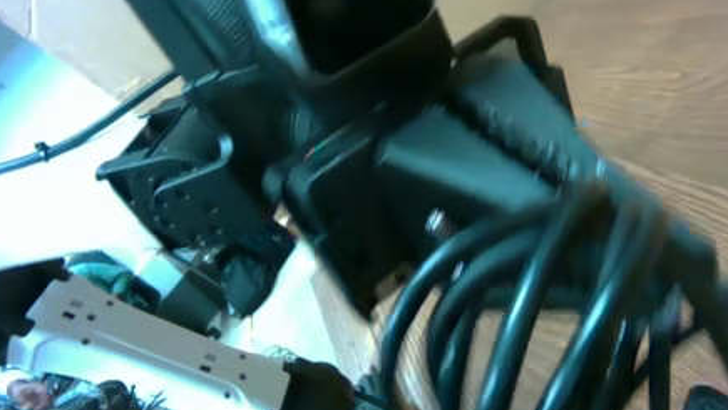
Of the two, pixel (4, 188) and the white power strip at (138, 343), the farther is the white power strip at (138, 343).
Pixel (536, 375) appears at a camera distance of nineteen inches.
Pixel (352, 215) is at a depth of six inches.
